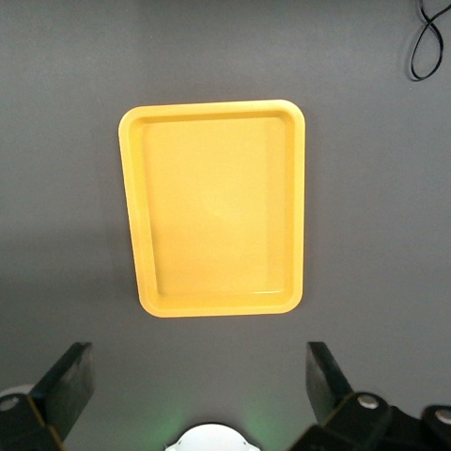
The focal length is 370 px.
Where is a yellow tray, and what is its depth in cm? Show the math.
Pixel: (212, 171)
Edge pixels: (210, 103), (218, 314)
Size in pixels = sqrt((218 - 210)**2 + (314 - 103)**2) = 211 px
True size ~ 33.0 cm
Distance from the camera = focal length * true size / size in pixels = 370 * 33.0 / 211 = 57.9 cm
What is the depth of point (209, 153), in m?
0.551
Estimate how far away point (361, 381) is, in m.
0.664
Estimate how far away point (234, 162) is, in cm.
55.3
